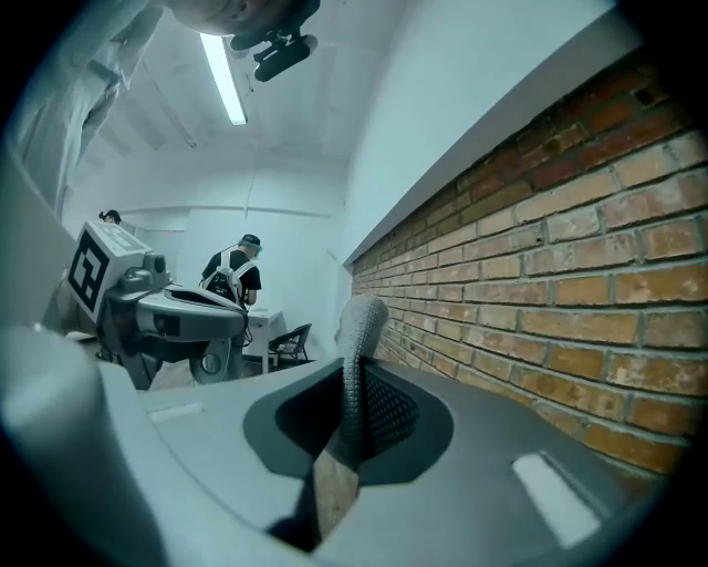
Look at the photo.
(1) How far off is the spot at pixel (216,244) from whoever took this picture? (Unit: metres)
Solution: 2.013 metres
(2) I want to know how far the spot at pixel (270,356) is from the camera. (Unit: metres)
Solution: 2.039 metres
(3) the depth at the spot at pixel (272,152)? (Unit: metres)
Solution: 2.227 metres
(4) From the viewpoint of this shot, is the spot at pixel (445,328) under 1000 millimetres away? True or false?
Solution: true
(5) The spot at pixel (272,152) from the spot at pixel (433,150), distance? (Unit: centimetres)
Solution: 295.8 centimetres
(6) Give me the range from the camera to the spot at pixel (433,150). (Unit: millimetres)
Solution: 382 millimetres
